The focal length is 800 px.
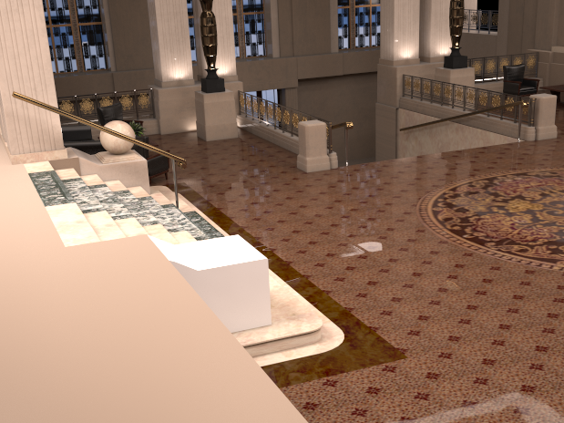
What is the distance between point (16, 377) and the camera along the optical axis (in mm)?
4931

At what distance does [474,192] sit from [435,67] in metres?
8.62

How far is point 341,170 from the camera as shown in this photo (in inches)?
553

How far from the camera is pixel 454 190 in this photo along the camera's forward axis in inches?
491

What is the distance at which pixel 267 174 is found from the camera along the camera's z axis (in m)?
14.0

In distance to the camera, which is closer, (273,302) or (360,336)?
(360,336)

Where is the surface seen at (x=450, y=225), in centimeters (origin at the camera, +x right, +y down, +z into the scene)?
(225, 19, 1075)

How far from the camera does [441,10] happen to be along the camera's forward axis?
66.4ft

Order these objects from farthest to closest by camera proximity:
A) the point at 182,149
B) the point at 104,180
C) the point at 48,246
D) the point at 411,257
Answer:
the point at 182,149 > the point at 104,180 > the point at 411,257 > the point at 48,246

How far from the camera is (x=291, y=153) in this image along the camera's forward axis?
15.5 m

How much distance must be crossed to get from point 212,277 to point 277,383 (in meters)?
1.14

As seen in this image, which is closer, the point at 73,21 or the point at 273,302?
the point at 273,302

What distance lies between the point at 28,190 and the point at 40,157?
1.66 m

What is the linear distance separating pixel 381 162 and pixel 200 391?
10234 millimetres

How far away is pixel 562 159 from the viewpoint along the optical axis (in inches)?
552

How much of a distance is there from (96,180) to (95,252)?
156 inches

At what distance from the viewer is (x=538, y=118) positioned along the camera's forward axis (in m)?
15.7

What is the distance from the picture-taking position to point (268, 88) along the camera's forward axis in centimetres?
2579

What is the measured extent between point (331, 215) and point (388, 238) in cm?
132

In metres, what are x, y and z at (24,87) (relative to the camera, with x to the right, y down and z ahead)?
(-3.40, -1.62, 10.86)

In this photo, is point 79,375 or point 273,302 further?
point 273,302

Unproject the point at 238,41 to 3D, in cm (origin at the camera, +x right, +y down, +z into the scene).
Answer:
(-138, -533, 2611)

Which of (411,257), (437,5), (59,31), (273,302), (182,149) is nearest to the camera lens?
(273,302)
